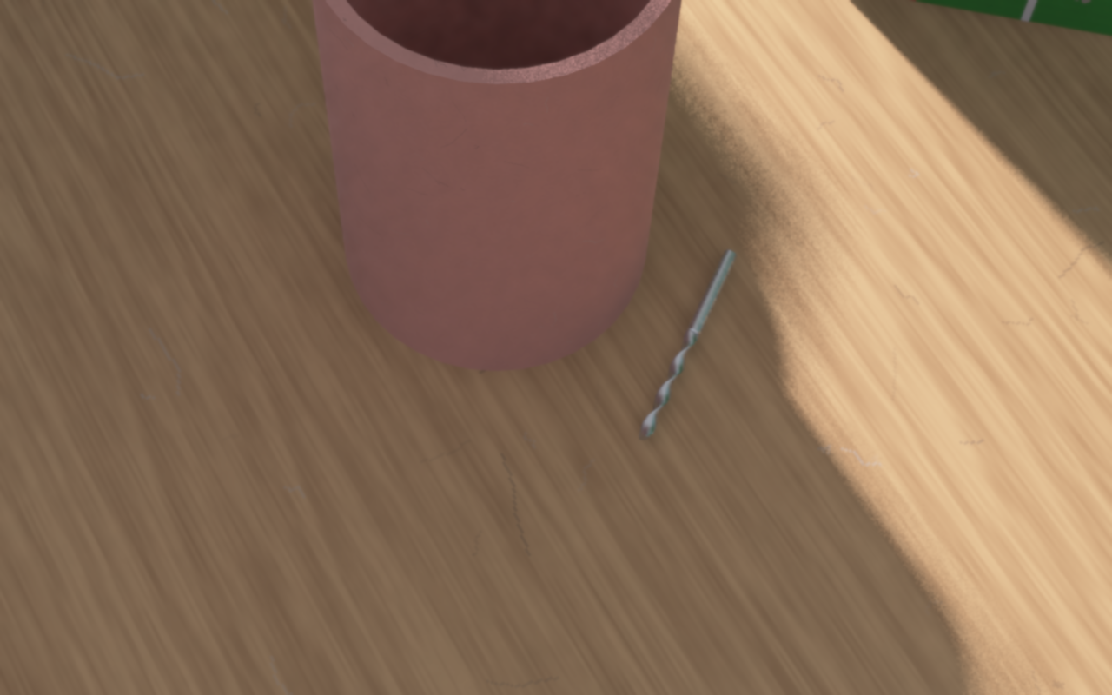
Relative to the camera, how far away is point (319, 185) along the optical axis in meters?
0.43

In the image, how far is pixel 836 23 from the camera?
45.3cm

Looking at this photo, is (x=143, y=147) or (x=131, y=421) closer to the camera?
(x=131, y=421)

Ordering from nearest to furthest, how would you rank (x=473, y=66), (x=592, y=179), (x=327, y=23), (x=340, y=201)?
(x=327, y=23) → (x=592, y=179) → (x=340, y=201) → (x=473, y=66)

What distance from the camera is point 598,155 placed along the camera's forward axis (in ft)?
1.13

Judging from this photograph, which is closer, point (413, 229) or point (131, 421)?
point (413, 229)

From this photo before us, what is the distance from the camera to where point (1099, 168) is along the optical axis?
436 mm

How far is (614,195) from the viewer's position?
36.2 cm

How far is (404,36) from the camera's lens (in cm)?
39.6

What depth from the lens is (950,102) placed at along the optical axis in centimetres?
44.3

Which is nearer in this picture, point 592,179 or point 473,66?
point 592,179

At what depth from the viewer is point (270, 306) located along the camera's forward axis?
41.2 cm

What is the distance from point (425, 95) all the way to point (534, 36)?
0.09 m

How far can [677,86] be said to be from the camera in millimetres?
443

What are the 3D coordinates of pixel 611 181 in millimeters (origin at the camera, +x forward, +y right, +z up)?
(356, 10, 31)

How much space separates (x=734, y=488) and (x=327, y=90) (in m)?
0.12

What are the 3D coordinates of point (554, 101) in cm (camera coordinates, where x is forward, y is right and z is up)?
(32.3, 0.0, 4.2)

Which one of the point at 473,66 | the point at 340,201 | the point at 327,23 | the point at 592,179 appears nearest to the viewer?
the point at 327,23

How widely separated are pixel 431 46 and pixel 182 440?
99 mm

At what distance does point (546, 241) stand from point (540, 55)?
65 mm

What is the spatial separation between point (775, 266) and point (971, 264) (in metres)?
0.04

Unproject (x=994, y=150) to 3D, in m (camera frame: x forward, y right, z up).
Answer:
(0.437, 0.101, 0.045)

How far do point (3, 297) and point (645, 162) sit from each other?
0.481ft
